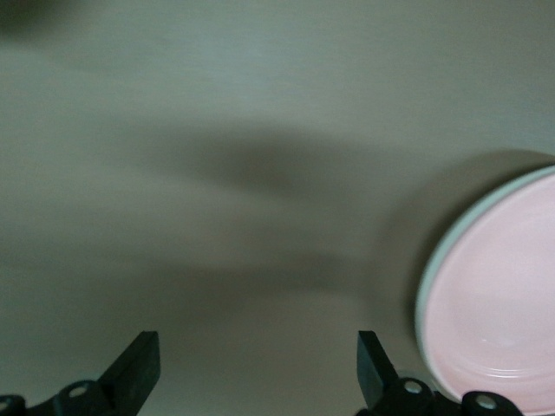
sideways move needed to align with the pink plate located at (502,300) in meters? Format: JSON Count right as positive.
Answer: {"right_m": 0.178}
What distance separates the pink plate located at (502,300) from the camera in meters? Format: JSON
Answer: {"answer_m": 0.252}
